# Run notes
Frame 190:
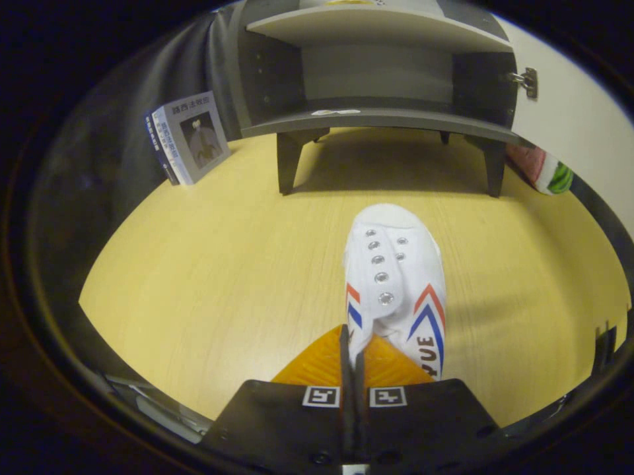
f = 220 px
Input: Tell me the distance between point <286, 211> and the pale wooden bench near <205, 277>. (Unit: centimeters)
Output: 14.8
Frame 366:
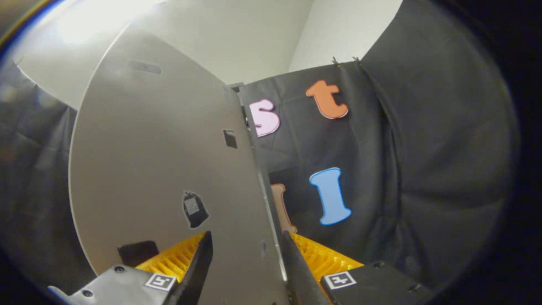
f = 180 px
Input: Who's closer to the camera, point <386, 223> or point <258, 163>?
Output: point <258, 163>
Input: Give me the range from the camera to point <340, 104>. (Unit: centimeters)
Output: 86.5
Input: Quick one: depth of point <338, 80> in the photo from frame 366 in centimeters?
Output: 88.9
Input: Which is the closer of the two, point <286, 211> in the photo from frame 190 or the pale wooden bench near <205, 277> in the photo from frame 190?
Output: pale wooden bench near <205, 277> in the photo from frame 190
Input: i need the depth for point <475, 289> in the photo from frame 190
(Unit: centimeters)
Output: 16.6
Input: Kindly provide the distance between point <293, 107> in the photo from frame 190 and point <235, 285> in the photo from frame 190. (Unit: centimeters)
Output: 34.9
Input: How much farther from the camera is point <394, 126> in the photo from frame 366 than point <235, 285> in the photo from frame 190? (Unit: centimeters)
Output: 52.0
